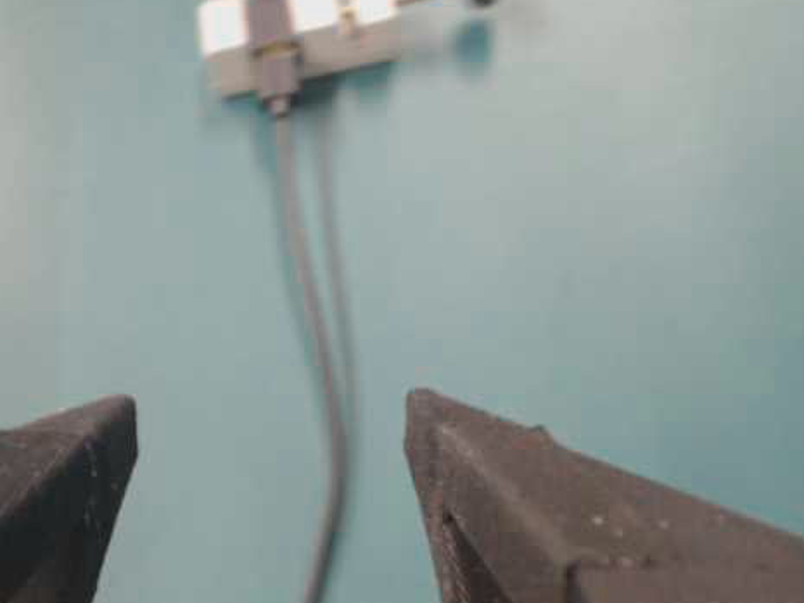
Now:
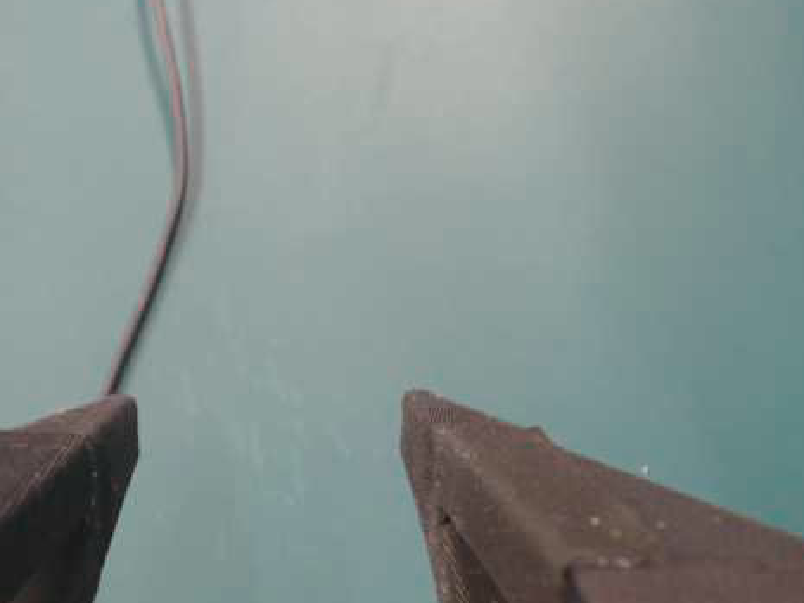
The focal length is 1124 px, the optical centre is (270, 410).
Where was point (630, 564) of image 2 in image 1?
on the gripper
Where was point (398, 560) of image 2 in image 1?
out of view
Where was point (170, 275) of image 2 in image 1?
[329, 597]
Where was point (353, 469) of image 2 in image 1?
out of view
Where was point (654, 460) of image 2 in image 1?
out of view
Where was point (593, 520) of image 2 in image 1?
on the gripper
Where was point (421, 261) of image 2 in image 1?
hidden
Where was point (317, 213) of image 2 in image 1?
hidden
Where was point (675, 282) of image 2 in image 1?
out of view
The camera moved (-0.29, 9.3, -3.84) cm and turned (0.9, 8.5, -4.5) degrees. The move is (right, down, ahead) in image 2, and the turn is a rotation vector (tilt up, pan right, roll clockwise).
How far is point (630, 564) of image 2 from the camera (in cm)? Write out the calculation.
Match in image 1: it moves with the camera, so can't triangulate
Estimated depth ~ 8.8 cm
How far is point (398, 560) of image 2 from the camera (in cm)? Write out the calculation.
Match in image 1: out of view, so can't triangulate
Estimated depth ~ 28.2 cm
